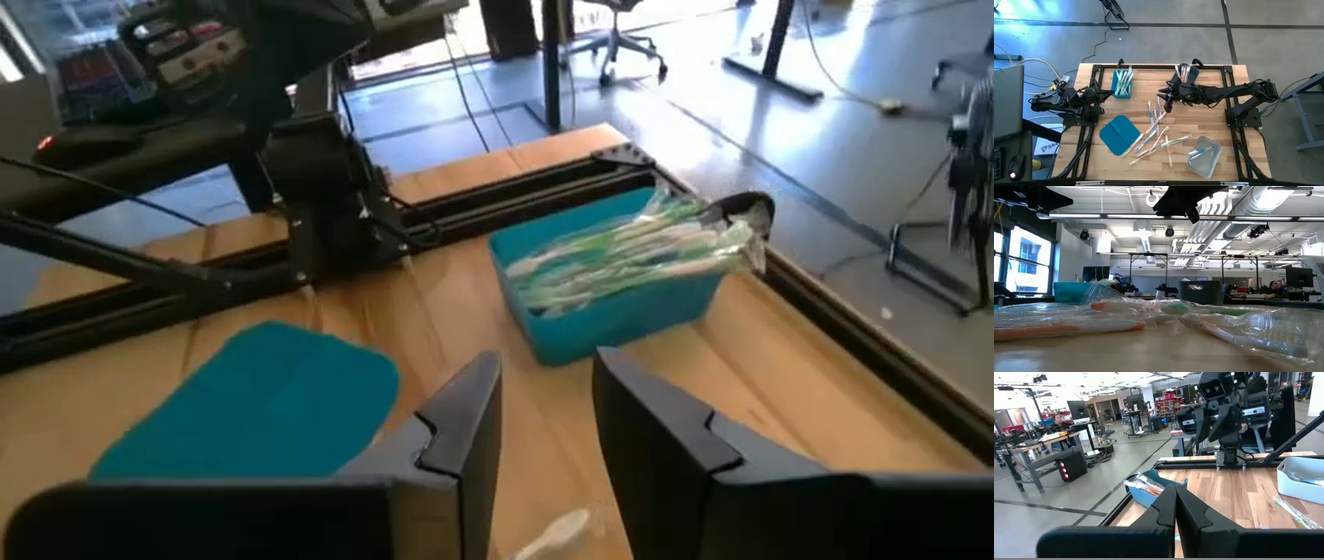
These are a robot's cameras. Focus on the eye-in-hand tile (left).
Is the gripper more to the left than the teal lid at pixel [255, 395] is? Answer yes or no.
No
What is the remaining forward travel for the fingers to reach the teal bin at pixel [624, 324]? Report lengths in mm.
Estimated 282 millimetres.
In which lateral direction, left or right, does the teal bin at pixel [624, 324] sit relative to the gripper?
Right, no doubt.
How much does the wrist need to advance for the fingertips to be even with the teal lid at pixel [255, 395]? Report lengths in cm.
The teal lid at pixel [255, 395]: 26.8 centimetres.
